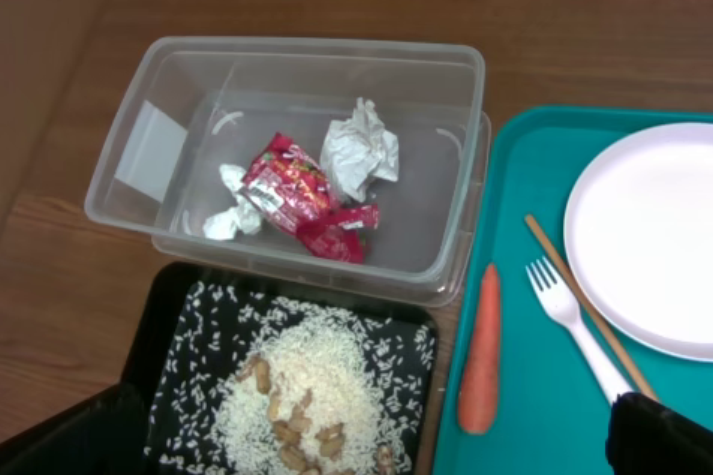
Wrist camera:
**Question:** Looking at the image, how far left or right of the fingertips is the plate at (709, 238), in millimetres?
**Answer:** right 254 mm

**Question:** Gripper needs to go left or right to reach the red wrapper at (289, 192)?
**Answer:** left

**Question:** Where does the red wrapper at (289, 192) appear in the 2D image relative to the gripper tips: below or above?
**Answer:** above

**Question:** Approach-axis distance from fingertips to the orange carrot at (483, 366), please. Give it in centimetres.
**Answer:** ~22 cm

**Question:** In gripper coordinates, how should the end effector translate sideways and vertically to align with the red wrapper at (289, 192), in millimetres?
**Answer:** left 78 mm / down 77 mm

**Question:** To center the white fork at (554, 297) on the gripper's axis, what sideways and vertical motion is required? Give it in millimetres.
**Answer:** right 139 mm / down 137 mm

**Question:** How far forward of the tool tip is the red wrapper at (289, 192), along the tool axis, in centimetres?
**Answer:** ~33 cm

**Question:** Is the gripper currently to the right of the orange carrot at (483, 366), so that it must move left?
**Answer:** no

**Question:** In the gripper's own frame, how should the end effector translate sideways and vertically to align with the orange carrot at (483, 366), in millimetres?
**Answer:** right 79 mm / down 176 mm

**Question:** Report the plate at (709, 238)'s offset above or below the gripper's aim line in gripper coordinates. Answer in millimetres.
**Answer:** down 91 mm

